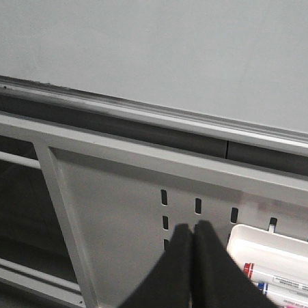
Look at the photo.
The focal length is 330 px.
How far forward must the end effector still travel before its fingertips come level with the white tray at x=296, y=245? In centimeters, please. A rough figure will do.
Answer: 20 centimeters
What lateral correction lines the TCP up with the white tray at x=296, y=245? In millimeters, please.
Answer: Right by 107 millimeters
